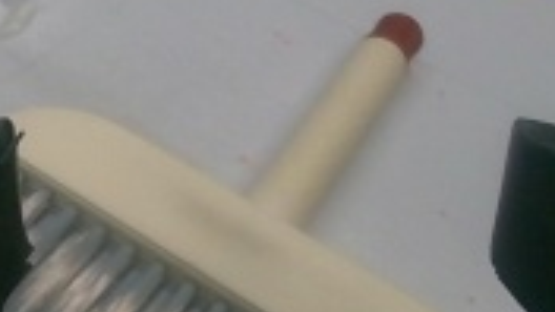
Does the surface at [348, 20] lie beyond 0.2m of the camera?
Yep.
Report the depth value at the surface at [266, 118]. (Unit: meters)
It's about 0.264m away.
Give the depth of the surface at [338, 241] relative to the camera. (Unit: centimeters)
Roughly 23.2cm.
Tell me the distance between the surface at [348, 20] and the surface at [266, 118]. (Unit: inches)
Around 3.6in, point to point.
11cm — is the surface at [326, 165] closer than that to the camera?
Nope.
